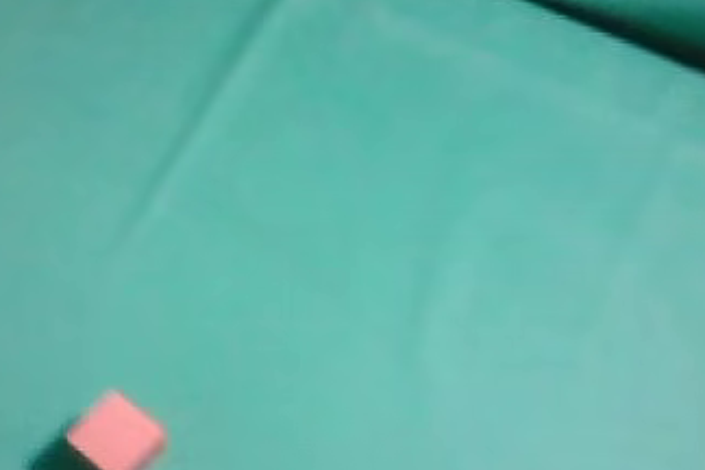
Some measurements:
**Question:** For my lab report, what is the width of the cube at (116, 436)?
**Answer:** 1.3 inches

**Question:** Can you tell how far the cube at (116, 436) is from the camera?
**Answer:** 17.8 inches

